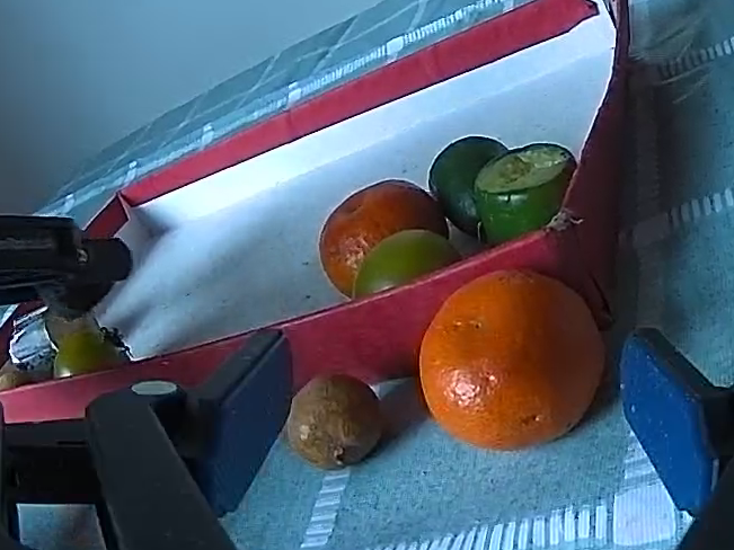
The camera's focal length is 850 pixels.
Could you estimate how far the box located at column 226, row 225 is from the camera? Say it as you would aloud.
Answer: forty-four centimetres
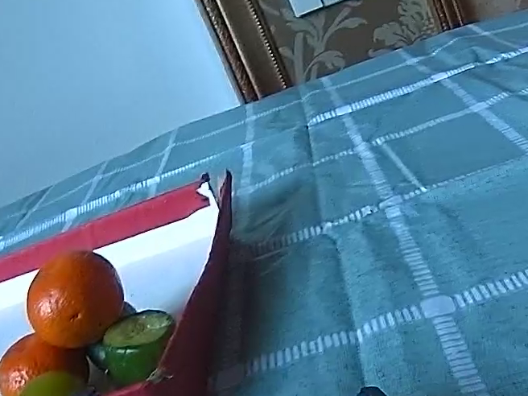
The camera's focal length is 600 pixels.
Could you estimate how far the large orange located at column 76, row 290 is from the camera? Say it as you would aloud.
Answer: twenty-five centimetres
